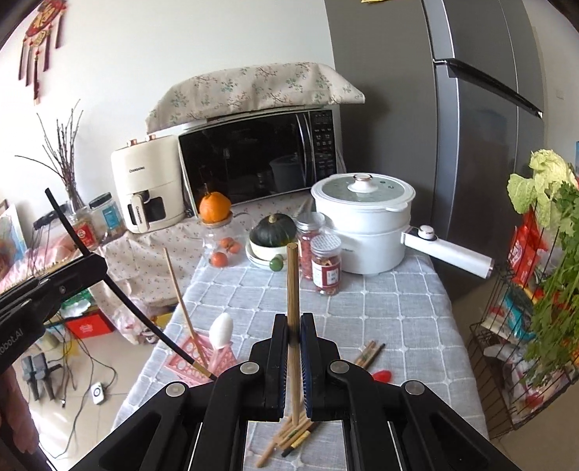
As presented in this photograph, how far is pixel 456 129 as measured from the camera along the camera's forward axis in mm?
434

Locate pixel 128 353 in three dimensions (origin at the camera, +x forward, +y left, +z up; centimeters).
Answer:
(73.6, 66.1, -45.6)

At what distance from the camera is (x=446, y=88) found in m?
0.411

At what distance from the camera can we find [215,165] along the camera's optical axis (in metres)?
0.634

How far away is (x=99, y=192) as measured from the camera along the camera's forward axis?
806mm

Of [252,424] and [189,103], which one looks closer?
[252,424]

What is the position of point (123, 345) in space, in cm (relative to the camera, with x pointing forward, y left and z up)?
(77.3, 71.6, -44.4)

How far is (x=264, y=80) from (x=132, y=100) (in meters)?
0.596

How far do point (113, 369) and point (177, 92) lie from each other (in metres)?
0.993

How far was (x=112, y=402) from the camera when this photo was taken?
52.8cm

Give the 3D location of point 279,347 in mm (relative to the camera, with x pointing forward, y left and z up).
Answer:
(90, 4, -45)

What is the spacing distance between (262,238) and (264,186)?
0.655 feet

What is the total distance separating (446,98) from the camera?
1.394 ft

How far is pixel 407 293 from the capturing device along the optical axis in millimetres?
458

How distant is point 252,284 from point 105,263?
0.436 metres

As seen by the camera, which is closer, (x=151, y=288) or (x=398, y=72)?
(x=398, y=72)

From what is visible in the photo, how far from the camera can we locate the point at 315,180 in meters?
0.733

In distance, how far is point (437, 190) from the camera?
562 mm

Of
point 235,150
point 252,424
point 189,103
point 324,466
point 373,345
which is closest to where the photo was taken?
point 324,466

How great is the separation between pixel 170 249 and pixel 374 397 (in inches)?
31.15

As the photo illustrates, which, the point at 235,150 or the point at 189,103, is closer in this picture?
the point at 189,103

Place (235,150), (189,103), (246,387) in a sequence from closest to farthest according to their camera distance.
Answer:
(246,387) → (189,103) → (235,150)

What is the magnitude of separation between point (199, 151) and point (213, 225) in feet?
0.697
